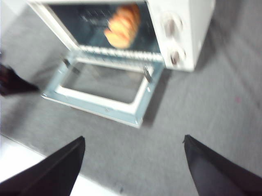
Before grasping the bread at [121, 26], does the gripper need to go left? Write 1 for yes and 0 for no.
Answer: 1
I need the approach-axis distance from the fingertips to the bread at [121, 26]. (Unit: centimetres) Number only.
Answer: 31.9
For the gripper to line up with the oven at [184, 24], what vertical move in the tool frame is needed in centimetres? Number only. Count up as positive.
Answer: 7.4
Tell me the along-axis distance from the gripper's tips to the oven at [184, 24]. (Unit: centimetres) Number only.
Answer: 22.1
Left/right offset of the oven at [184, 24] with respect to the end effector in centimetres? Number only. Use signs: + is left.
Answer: -8.2
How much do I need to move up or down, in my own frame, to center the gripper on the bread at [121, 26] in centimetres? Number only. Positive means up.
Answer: 7.0
